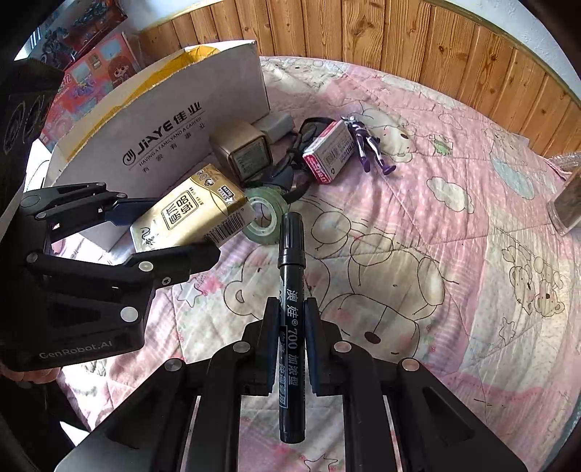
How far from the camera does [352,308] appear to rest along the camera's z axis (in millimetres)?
171

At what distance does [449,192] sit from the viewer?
0.20 meters

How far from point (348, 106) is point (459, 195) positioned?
190 mm

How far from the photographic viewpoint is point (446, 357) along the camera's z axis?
0.455 feet

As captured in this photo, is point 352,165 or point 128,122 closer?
point 128,122

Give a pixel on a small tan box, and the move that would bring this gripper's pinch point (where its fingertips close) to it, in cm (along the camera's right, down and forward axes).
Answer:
[242,151], offset (-4.7, -13.5, 7.4)

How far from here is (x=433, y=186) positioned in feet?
0.67

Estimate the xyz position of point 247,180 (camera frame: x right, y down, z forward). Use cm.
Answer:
(-4.3, -7.5, 23.1)

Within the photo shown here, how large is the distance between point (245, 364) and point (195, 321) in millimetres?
153

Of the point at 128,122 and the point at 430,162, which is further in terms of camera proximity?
the point at 430,162

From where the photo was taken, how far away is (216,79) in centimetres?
19.3

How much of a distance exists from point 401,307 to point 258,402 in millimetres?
139

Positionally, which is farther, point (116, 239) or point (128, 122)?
point (116, 239)

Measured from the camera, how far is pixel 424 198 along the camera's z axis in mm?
203

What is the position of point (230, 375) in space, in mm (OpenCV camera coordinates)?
(-18, 39, 61)

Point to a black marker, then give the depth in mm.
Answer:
(291, 309), 107 mm

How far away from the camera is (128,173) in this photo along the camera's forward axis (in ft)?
0.63

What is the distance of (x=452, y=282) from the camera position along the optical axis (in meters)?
0.17

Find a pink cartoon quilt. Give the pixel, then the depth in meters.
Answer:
(453, 203), 0.195 meters

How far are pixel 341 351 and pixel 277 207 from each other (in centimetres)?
12.8
